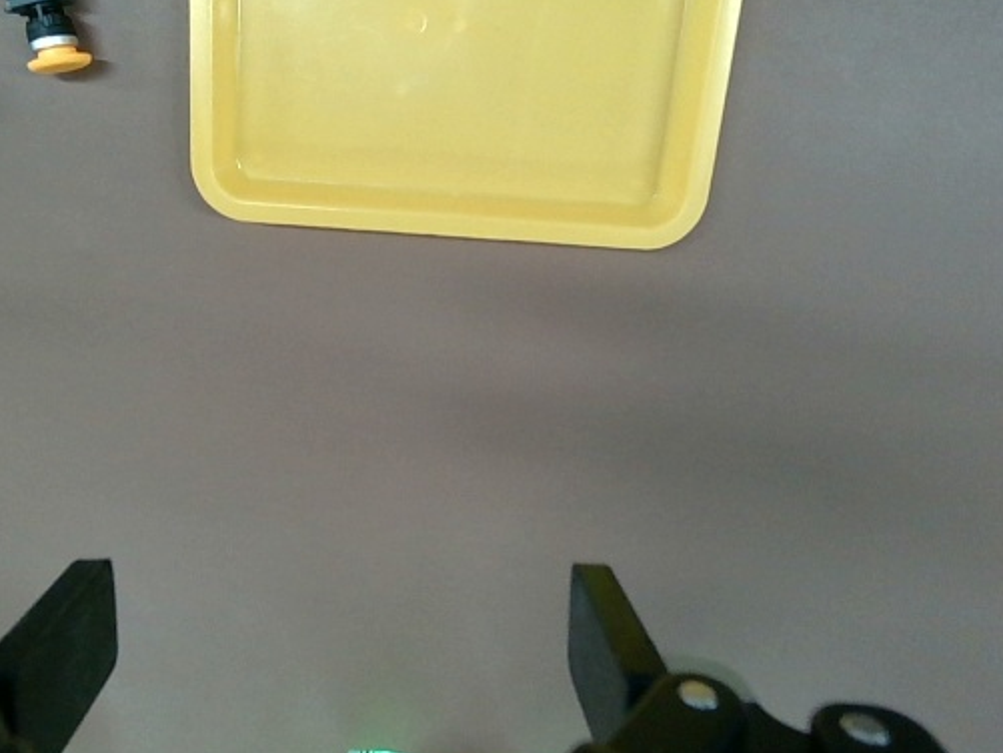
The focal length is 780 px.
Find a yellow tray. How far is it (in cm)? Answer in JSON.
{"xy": [465, 21], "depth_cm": 49.6}
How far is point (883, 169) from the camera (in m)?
0.513
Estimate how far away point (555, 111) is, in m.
0.511
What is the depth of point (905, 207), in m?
0.519
